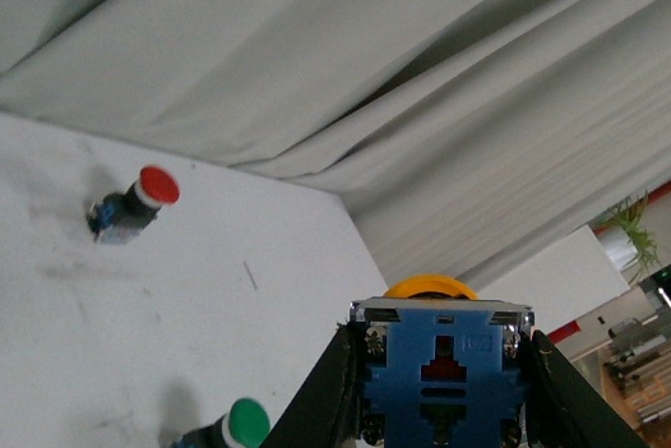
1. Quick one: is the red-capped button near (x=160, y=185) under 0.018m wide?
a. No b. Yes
a. No
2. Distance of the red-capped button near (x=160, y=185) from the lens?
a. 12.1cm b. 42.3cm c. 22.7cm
b. 42.3cm
